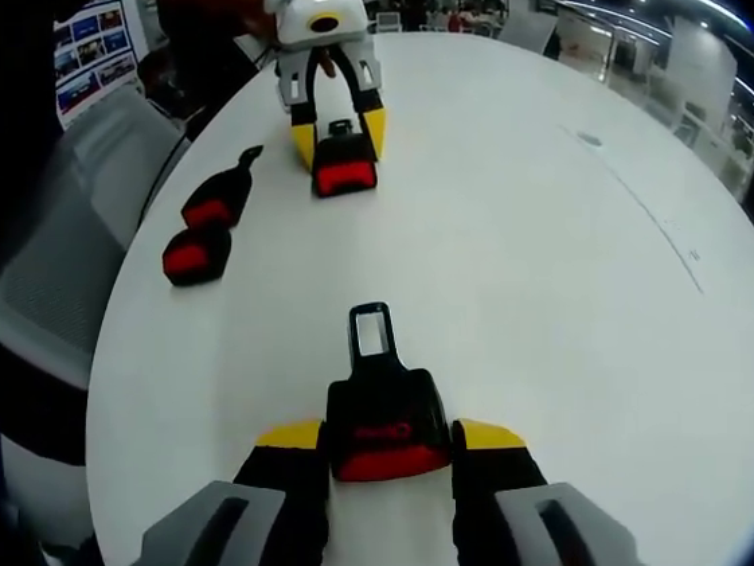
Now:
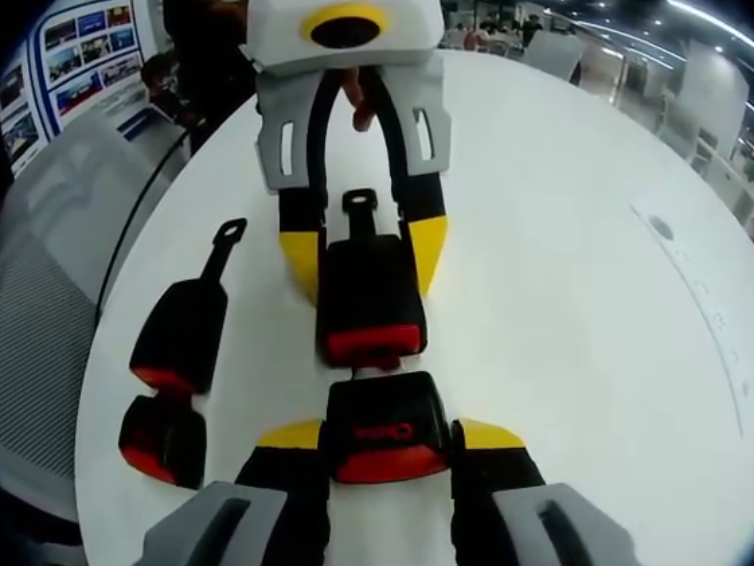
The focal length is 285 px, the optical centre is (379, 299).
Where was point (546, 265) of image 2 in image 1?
[467, 147]
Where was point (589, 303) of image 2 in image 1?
[500, 163]
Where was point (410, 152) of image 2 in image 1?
[360, 82]
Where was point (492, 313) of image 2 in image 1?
[423, 166]
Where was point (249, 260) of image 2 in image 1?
[265, 163]
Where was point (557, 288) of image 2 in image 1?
[473, 156]
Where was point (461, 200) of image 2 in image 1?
[410, 121]
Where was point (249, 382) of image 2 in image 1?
[265, 211]
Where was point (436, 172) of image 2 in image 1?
[374, 88]
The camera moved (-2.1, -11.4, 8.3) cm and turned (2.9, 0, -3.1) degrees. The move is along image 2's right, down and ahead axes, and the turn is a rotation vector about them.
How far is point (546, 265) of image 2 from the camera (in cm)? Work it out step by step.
Same point in image 1: (467, 147)
Lens distortion: too large to triangulate
Estimated depth ≈ 17.7 cm
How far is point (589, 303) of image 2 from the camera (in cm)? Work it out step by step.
Same point in image 1: (500, 163)
Lens distortion: too large to triangulate
Estimated depth ≈ 15.7 cm
